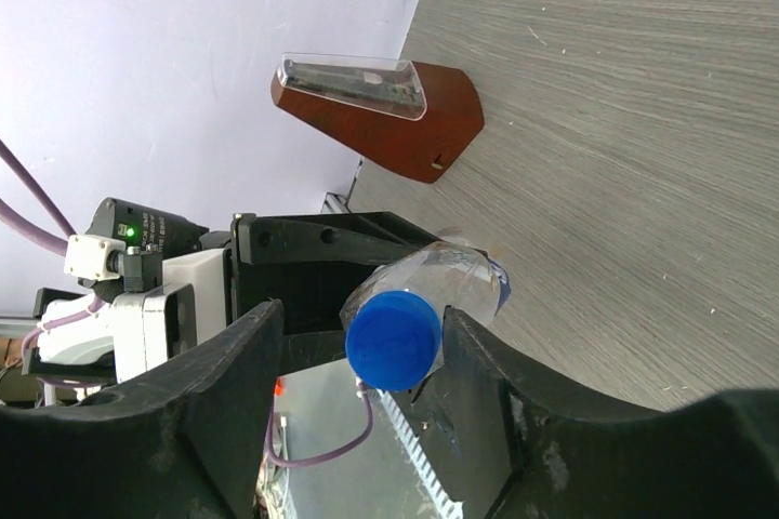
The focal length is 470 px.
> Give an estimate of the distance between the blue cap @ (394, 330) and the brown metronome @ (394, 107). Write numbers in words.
Thirty-four centimetres
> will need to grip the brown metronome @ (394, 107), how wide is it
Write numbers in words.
Ten centimetres
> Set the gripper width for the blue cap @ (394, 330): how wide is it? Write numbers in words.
Three centimetres
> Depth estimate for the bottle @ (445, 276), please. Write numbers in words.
Twenty-one centimetres
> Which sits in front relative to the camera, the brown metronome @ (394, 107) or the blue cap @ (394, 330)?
The blue cap
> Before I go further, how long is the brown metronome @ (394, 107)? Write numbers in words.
Twenty centimetres
